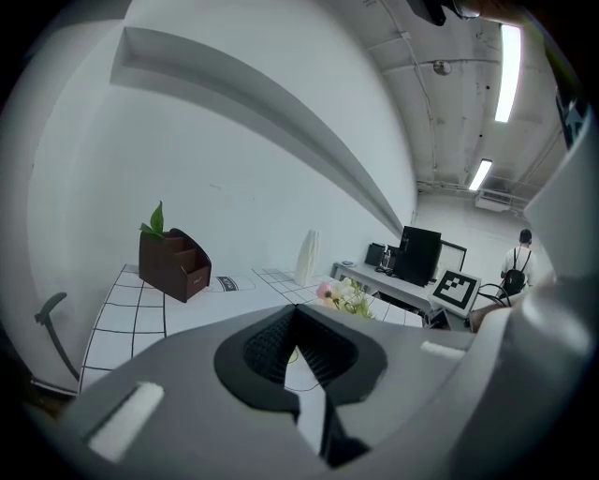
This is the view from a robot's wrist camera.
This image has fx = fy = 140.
Operator: How far does the vase at (309, 258) lie from the point of view of this shot (cm)?
Robot: 50
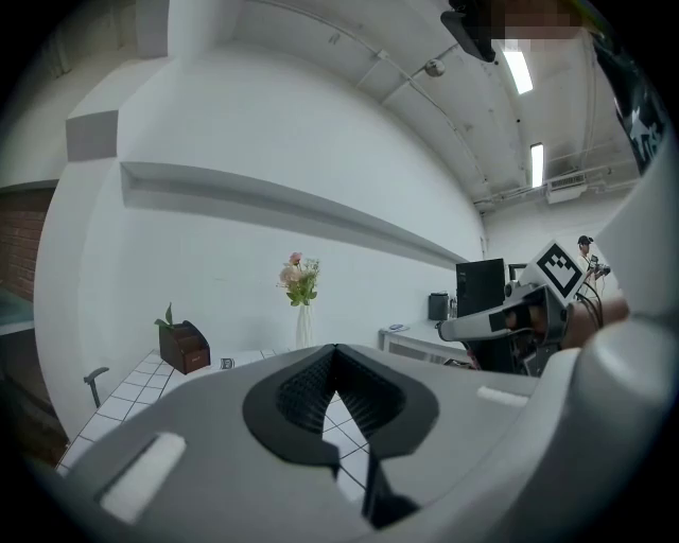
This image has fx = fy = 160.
Operator: How far does the white vase at (303, 327) lie from the point of view of this shot (cm)?
Robot: 53
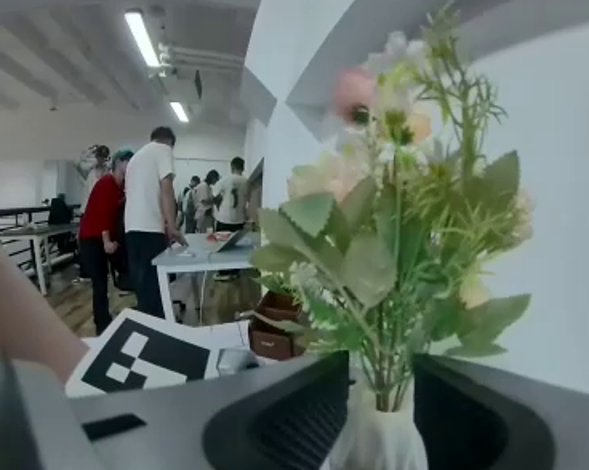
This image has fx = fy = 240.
Operator: How far does point (536, 152) lie from the point of view of this shot (cm)?
Robot: 18
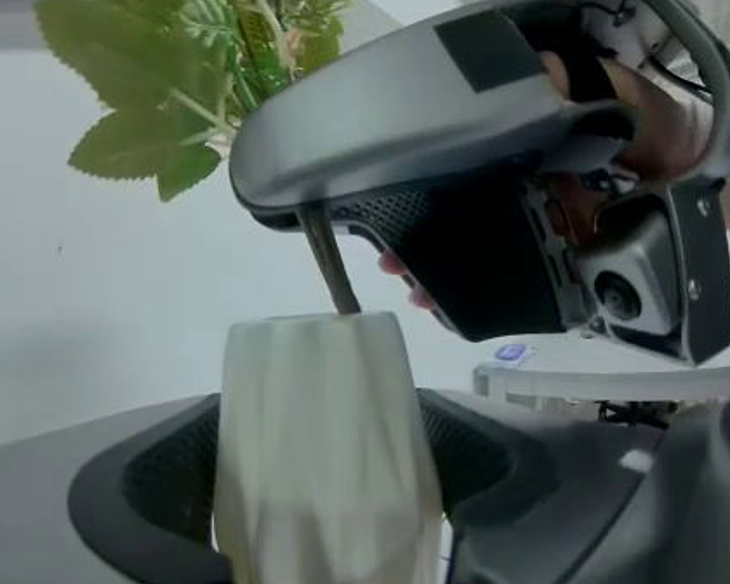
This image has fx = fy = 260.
Operator: How far does point (374, 468) lie from the point of view of this shot (cm)?
Robot: 6
